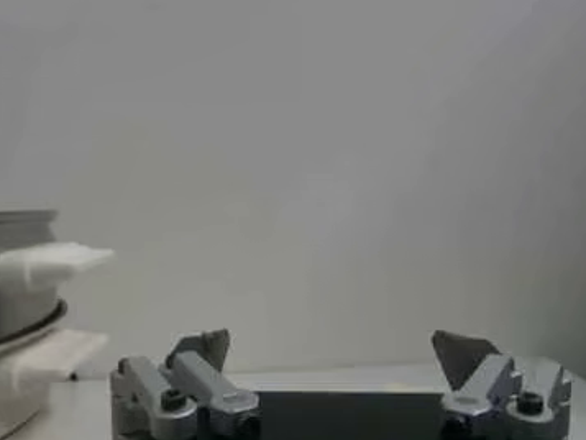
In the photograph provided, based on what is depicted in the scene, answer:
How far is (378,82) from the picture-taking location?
25.43 inches

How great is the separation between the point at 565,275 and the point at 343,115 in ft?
1.150

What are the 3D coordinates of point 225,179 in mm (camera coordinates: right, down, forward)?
(-81, -49, 650)

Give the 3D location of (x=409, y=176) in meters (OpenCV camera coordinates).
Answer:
(0.144, -0.054, 0.660)

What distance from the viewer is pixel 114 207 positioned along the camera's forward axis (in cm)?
63.6

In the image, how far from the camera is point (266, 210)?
0.657 metres

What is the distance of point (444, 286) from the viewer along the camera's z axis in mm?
669

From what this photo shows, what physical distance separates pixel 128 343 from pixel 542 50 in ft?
2.038

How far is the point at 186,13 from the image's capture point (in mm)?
610

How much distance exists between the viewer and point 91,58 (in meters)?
0.608

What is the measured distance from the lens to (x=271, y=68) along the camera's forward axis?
63.6cm

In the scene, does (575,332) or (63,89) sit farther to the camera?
(575,332)

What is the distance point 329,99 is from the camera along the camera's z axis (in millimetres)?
645

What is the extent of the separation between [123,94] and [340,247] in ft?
1.024

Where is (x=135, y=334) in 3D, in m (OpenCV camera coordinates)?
(-0.193, 0.139, 0.665)

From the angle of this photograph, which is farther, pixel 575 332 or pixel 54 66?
pixel 575 332

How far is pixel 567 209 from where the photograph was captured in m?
0.672

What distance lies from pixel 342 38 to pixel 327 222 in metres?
0.221

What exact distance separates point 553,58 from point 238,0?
39.1cm

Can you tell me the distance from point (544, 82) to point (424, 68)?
0.504 feet
